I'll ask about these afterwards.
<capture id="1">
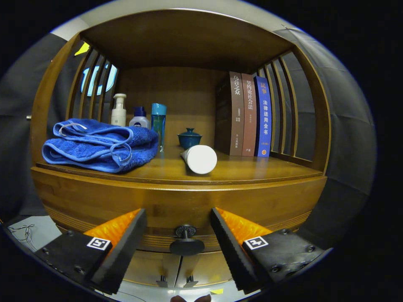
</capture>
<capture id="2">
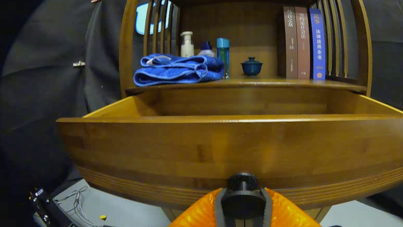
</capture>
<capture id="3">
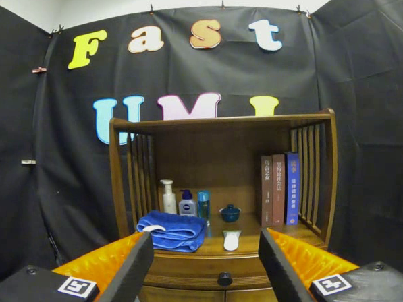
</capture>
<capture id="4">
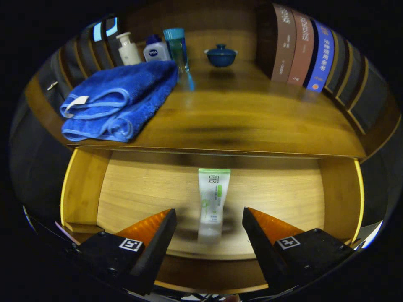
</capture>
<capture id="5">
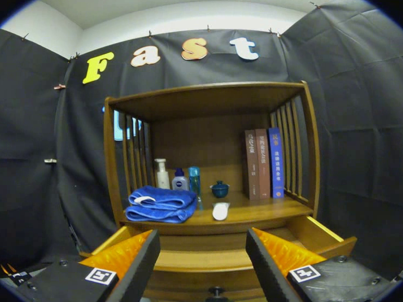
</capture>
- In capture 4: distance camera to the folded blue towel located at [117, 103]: 13.0 cm
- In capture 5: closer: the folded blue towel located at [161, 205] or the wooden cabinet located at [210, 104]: the folded blue towel
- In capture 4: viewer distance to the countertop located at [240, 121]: 15.1 cm
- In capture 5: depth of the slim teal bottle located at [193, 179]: 62.0 cm
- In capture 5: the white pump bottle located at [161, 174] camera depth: 63.8 cm
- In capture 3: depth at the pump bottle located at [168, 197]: 73.1 cm
